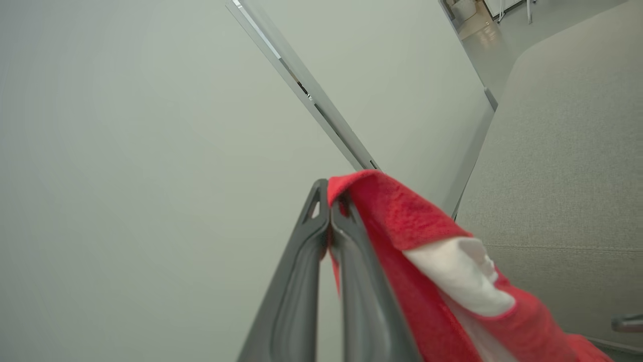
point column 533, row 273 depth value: 0.404 m.
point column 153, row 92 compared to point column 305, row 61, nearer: Point column 153, row 92.
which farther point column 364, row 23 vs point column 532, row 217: Point column 364, row 23.
